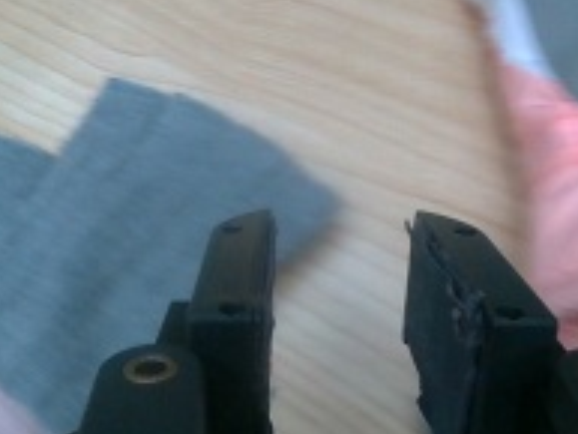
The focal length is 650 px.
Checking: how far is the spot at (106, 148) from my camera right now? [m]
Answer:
Looks like 0.207 m.
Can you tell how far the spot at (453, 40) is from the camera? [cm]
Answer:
23.7 cm, roughly.
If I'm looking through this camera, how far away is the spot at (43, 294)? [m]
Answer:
Somewhere near 0.180 m.
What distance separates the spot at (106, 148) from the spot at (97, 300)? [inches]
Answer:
That's roughly 2.1 in.
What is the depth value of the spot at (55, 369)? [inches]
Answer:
It's about 6.6 in away.
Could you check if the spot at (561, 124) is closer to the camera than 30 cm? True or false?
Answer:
True
